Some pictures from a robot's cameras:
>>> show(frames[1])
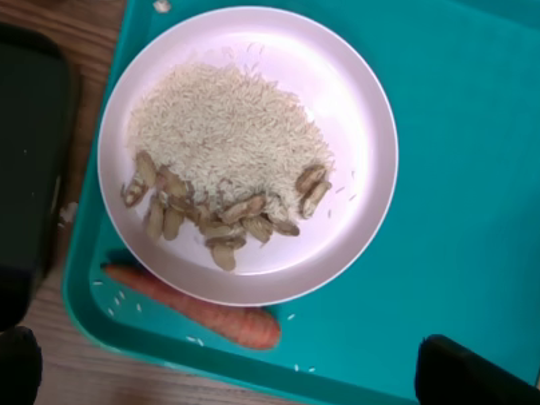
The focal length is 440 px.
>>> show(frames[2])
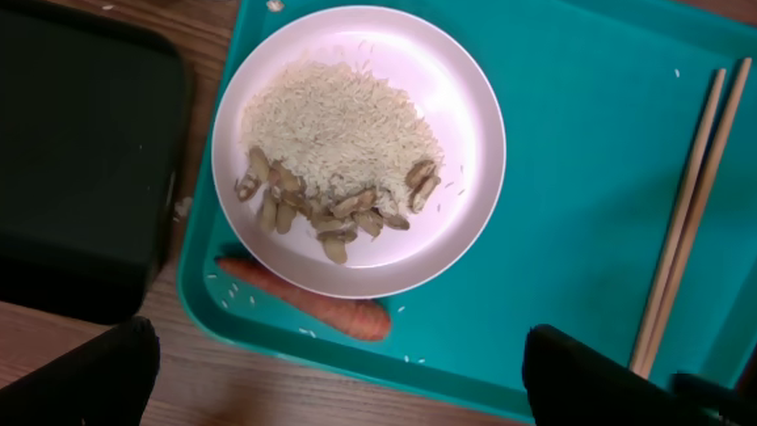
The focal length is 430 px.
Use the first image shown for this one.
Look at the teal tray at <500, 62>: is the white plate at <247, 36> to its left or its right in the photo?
left
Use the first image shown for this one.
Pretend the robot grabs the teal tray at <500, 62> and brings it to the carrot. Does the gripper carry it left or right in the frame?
left
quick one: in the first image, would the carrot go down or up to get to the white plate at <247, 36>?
up
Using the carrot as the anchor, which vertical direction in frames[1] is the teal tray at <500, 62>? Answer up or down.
up
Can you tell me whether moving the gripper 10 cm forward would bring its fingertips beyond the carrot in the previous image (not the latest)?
no
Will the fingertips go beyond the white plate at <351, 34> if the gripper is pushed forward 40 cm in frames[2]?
yes
